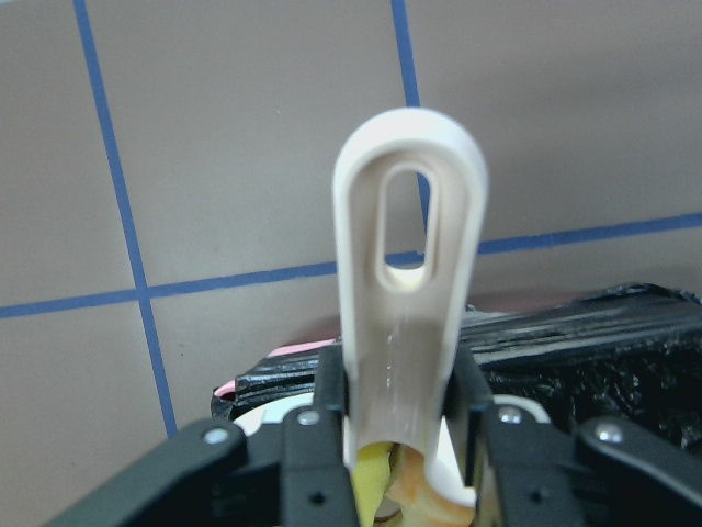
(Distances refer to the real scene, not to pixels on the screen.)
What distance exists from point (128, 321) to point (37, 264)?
87 millimetres

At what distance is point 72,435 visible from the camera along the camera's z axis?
0.416 meters

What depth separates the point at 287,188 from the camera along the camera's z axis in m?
0.380

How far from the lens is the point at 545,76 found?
0.356 m

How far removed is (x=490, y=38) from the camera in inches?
14.05

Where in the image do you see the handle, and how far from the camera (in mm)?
(400,340), 144 mm

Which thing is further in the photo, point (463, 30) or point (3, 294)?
point (3, 294)

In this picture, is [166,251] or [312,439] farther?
[166,251]

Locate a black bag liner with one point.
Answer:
(592, 352)

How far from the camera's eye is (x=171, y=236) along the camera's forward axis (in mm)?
392

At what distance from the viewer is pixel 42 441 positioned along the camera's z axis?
41.9cm

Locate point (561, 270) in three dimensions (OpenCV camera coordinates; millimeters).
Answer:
(148, 6, 367)

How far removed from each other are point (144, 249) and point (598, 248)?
1.116 feet

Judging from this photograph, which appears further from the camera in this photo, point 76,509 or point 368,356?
point 368,356

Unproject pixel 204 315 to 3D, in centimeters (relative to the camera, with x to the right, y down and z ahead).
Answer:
(-11.8, 4.2, 39.6)

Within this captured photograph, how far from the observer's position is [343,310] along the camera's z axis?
0.438 ft

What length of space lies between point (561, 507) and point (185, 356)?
0.364 m

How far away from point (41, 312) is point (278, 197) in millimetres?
217

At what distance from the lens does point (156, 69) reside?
38.1cm
